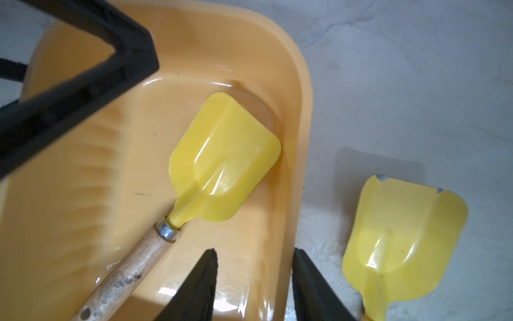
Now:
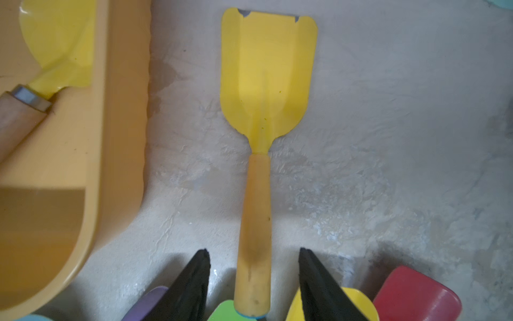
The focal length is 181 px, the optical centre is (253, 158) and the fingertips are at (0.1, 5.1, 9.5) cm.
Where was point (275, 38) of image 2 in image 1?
[409, 200]
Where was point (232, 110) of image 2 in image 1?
[349, 261]
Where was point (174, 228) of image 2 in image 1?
out of view
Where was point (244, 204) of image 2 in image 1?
out of view
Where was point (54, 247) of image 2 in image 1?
out of view
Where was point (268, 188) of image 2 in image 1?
out of view
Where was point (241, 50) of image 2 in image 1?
[370, 207]
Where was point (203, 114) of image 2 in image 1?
[314, 255]
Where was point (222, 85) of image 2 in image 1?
[350, 242]
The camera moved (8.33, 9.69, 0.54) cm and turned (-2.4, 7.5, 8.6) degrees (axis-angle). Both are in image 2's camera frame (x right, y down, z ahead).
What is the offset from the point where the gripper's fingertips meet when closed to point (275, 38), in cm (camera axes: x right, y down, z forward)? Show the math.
Same point in image 1: (409, 200)
Lens distortion: small, but non-square pixels can throw off triangulation
Depth ≈ 14.5 cm
Right of the camera ≈ 1.8 cm
Down from the camera ≈ -9.0 cm
Offset = (right, down, depth) - fingertips = (1.8, -9.0, 14.5) - (0.1, 5.1, 9.5) = (1.7, -14.1, 5.0) cm
Between the fingers? no
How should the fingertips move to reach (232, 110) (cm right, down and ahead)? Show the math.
Same point in image 1: (349, 261)
Lens distortion: small
Corrected for the turn = (349, 261) rotated by (2.4, -7.5, -8.6) degrees = (331, 233)
Parallax in y = 233 - 110 = 123 px
Pixels from centre = 233 - 158 = 75 px
Depth = (focal length * move down - pixels from centre * move ahead) / parallax = (181 * 9.69 - 75 * 0.54) / 123 = (1753.89 - 40.5) / 123 = 1713.39 / 123 = 13.9 cm
Right of the camera ≈ -1.6 cm
Down from the camera ≈ -3.5 cm
Offset = (right, down, depth) - fingertips = (-1.6, -3.5, 13.9) - (0.1, 5.1, 9.5) = (-1.7, -8.6, 4.4) cm
Between the fingers? no
